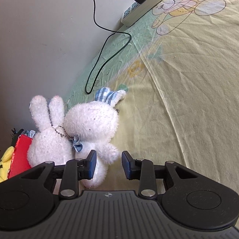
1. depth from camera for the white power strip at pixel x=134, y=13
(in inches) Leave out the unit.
12.3
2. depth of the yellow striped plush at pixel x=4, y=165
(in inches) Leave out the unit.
6.4
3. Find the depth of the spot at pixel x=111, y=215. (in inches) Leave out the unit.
1.7
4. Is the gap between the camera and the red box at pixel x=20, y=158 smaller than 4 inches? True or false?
false
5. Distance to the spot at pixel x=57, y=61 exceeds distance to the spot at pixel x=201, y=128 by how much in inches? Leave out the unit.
16.4
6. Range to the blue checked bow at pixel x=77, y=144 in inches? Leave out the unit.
6.8
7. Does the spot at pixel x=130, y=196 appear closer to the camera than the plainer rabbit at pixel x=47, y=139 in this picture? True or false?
true
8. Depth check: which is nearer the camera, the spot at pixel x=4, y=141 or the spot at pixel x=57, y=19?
spot at pixel x=57, y=19
